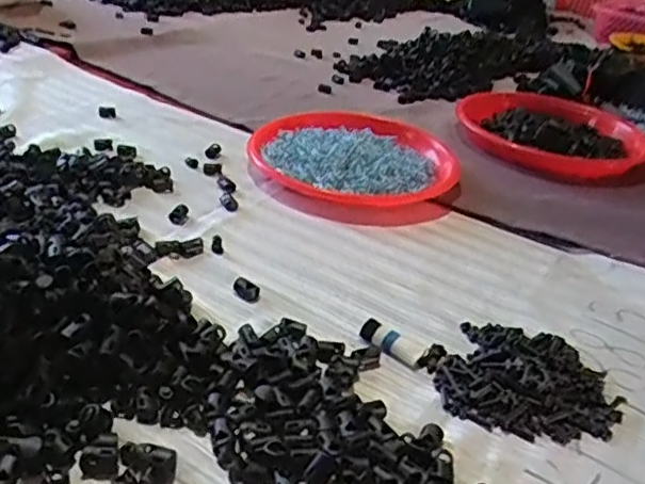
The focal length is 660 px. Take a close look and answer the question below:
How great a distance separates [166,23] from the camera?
1102 millimetres

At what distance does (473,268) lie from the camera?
572mm

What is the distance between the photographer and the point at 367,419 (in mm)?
403

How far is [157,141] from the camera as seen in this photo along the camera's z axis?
28.85 inches

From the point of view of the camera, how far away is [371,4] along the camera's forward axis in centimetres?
131.7

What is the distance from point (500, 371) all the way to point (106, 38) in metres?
0.82

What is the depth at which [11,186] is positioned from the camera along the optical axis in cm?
55.5

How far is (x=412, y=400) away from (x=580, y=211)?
309mm

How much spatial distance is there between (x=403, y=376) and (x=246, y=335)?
4.40 inches

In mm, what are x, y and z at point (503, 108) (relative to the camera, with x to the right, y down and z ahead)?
(227, -168, 829)

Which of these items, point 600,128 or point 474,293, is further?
point 600,128

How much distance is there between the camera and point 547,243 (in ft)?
1.99

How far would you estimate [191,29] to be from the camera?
3.592 feet

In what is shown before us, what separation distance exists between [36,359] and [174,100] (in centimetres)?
51.1

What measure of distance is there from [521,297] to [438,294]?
6.7 centimetres

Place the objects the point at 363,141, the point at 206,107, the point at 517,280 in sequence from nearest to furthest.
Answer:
the point at 517,280
the point at 363,141
the point at 206,107

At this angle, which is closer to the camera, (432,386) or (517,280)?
(432,386)

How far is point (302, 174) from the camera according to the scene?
2.203ft

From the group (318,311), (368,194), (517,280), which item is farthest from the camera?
(368,194)

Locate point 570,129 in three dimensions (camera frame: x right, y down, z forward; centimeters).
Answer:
(28.6, -12.9, 76.1)

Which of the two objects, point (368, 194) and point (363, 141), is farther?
point (363, 141)

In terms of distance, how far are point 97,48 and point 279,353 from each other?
27.32 inches

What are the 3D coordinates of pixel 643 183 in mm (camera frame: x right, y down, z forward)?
(332, -60, 684)
